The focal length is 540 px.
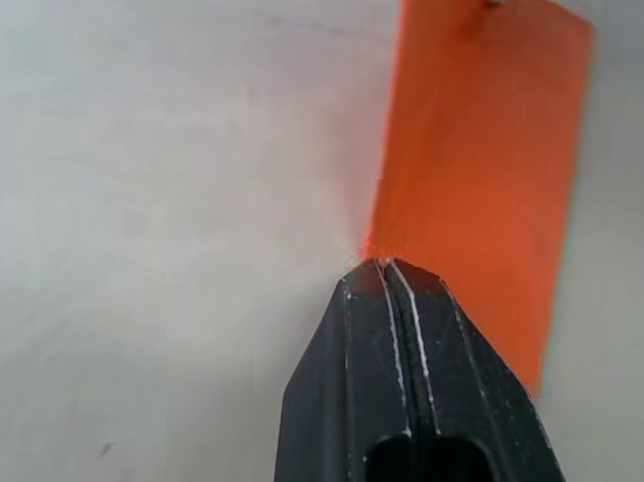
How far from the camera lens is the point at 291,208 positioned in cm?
11.8

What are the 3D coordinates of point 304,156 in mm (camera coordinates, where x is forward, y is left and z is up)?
(127, 4, 20)

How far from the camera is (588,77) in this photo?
151 millimetres

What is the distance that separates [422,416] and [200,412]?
0.150 feet

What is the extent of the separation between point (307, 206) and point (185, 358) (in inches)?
1.63

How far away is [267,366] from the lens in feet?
0.317

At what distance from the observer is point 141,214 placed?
11.7 centimetres

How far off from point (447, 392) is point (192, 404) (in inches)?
1.92

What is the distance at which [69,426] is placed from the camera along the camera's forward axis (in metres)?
0.090

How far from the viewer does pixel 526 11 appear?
16.0 cm

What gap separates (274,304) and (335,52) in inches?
3.22

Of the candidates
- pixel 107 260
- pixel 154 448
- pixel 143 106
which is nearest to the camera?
pixel 154 448

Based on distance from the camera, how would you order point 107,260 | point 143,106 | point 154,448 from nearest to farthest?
point 154,448, point 107,260, point 143,106

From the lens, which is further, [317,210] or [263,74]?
[263,74]

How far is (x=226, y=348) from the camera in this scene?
98mm

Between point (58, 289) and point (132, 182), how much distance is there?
0.096 feet

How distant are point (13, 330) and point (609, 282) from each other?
119 millimetres

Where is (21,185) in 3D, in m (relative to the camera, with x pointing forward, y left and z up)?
(0.120, 0.066, 0.012)

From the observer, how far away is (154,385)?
0.094 metres

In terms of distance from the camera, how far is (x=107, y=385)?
9.4 centimetres

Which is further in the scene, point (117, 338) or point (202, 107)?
point (202, 107)

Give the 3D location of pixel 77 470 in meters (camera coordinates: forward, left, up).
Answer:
(0.086, 0.039, -0.036)

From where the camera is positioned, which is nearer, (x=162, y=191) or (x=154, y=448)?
(x=154, y=448)
